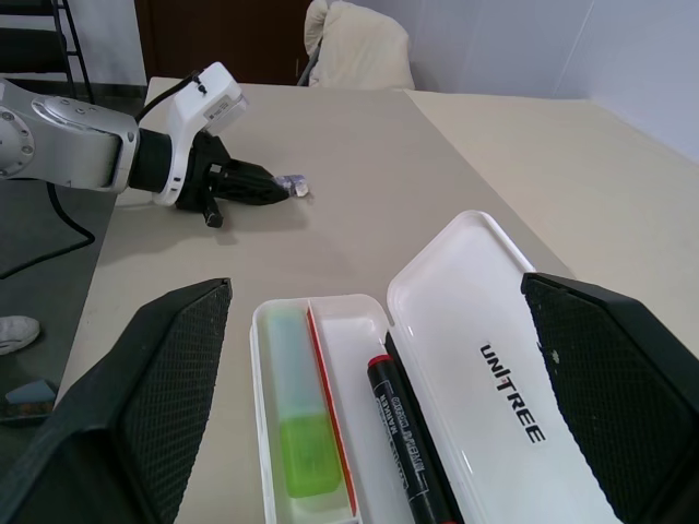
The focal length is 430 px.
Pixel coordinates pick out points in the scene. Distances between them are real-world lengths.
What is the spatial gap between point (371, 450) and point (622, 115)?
2.688 ft

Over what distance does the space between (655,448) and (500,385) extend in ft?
0.502

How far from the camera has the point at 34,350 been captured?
1.090 m

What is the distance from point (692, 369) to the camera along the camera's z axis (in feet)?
0.202

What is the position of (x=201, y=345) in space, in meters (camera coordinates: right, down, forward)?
(-0.027, 0.016, 0.081)

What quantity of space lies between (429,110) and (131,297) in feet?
1.776

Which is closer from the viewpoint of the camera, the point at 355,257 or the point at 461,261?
the point at 461,261

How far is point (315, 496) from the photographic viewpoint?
21.1cm

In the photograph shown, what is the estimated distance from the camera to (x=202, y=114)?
1.058ft

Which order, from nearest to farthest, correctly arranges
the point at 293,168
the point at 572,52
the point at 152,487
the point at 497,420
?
the point at 152,487
the point at 497,420
the point at 293,168
the point at 572,52

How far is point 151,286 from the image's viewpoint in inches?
12.03

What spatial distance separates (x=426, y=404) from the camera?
0.758 ft

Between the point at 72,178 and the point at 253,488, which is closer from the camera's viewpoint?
the point at 253,488

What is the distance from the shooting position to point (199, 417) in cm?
7.9

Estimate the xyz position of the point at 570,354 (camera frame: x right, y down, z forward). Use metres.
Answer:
(0.043, 0.018, 0.082)

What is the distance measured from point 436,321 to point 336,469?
0.098 meters

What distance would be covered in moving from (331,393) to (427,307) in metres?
0.076

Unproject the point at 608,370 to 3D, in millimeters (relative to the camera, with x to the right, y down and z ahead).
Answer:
(44, 18, 70)

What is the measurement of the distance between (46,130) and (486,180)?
429 mm

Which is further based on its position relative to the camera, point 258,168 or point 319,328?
point 258,168

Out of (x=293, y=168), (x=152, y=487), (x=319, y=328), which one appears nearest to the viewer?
(x=152, y=487)

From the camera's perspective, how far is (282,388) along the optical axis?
248 mm

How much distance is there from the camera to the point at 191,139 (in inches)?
12.98
